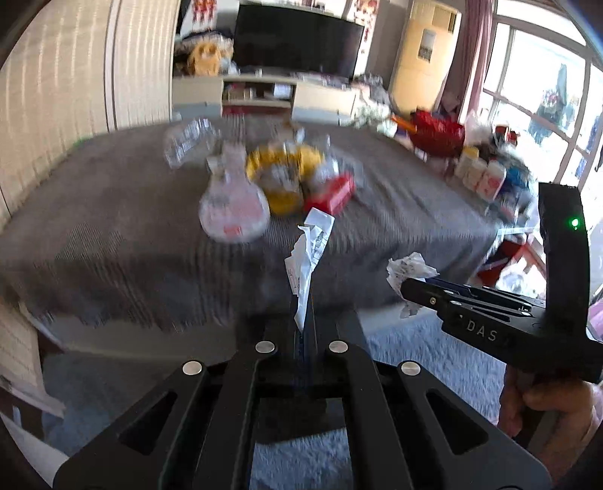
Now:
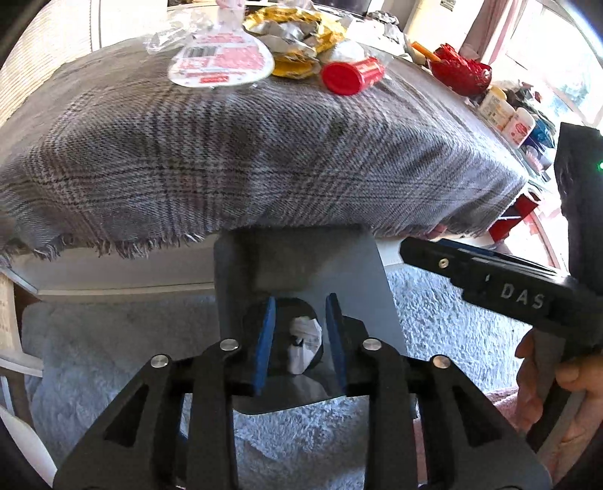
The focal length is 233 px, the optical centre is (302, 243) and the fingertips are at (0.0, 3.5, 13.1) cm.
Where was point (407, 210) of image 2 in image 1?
[382, 289]
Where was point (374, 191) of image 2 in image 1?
[350, 283]
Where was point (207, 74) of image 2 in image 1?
[226, 224]
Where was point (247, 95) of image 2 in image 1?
[254, 236]
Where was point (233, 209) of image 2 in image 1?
[249, 303]
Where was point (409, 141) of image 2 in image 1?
[369, 249]
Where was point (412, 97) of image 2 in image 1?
[381, 198]
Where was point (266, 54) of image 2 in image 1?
[263, 200]
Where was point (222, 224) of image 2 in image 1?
[240, 312]
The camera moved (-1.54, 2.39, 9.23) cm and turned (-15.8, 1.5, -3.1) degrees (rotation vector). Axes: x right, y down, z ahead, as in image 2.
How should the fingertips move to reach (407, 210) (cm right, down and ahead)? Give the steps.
Match in image 1: (382, 289)
Lens distortion: too large to triangulate
Estimated depth ≈ 26.9 cm
Right of the camera ≈ 13.3 cm
Down from the camera ≈ -4.1 cm
Offset = (right, down, depth) − fingertips = (13.3, -4.1, 26.9) − (0.0, 3.5, 13.1) = (13.3, -7.6, 13.8) cm
Would the fingertips close on that exact spot? no
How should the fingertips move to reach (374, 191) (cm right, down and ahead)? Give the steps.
Match in image 1: (350, 283)
Lens distortion: too large to triangulate
Estimated depth ≈ 21.7 cm
Right of the camera ≈ 7.1 cm
Down from the camera ≈ -5.1 cm
Offset = (right, down, depth) − fingertips = (7.1, -5.1, 21.7) − (0.0, 3.5, 13.1) = (7.1, -8.6, 8.6) cm
Would the fingertips close on that exact spot? no
